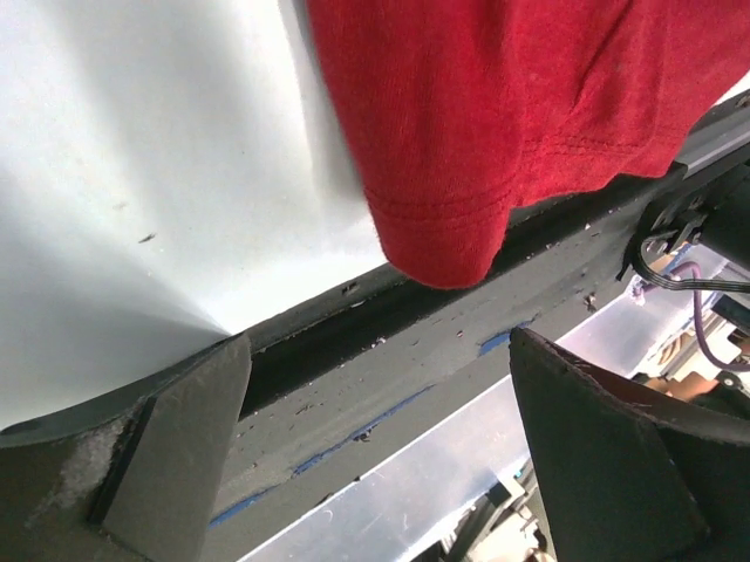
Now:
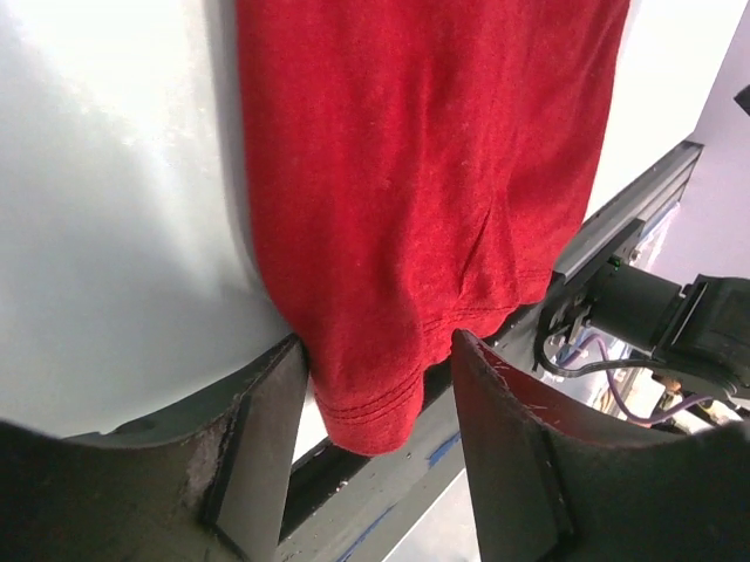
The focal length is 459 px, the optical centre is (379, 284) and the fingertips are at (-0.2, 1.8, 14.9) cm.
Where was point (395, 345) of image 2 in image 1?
[492, 131]
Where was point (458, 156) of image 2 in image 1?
out of view
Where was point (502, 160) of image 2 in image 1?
out of view
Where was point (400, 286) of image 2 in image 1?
[502, 51]
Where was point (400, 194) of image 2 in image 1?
out of view
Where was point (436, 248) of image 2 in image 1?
[561, 13]
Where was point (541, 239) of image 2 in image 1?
[695, 71]
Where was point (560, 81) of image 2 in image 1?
out of view
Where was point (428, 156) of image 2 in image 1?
out of view
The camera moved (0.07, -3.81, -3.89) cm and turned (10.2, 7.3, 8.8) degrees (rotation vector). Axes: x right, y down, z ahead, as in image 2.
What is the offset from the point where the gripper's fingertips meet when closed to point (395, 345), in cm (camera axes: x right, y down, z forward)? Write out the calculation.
Same point in image 1: (492, 131)
Lens distortion: small
Corrected for the turn = (492, 131) rotated by (-10.2, -7.3, -8.8) degrees = (411, 209)
Disparity in y = 209 - 345 = -136 px
Pixels from centre = 209 - 284 = -75 px
Depth = (focal length · move down - pixels from centre · move ahead) / disparity = (459 · (-3.81) - (-75) · (-3.89)) / (-136) = (-1748.79 - 291.75) / (-136) = -2040.54 / (-136) = 15.0 cm
Right of the camera = (x - centre x) · depth / focal length = (395 - 379) · 15.0 / 459 = 0.5 cm
Down from the camera = (y - centre y) · depth / focal length = (345 - 284) · 15.0 / 459 = 2.0 cm
Offset = (right, down, depth) - fingertips = (0.5, 2.0, 15.0) - (-0.2, 1.8, 14.9) = (0.7, 0.2, 0.1) cm
Would the fingertips close on that exact spot? yes
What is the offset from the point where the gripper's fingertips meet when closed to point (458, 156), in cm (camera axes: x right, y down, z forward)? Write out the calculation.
Same point in image 1: out of view, so can't triangulate
Estimated depth ≈ 14.9 cm
Right of the camera = (x - centre x) · depth / focal length = (458 - 379) · 14.9 / 459 = 2.6 cm
Down from the camera = (y - centre y) · depth / focal length = (156 - 284) · 14.9 / 459 = -4.2 cm
Offset = (right, down, depth) - fingertips = (2.6, -4.2, 14.9) - (-0.2, 1.8, 14.9) = (2.8, -6.0, 0.0) cm
Would the fingertips close on that exact spot? no
